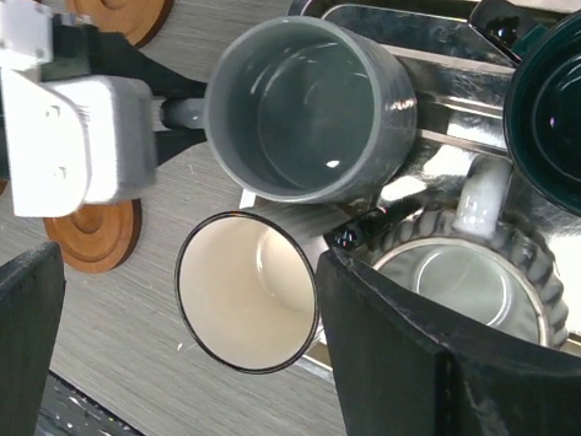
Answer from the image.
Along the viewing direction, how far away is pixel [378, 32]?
~0.336 m.
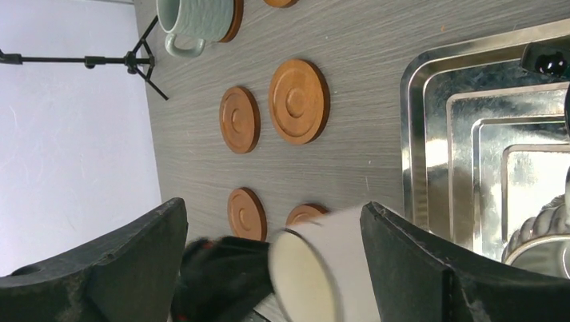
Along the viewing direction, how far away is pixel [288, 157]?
~0.493 m.
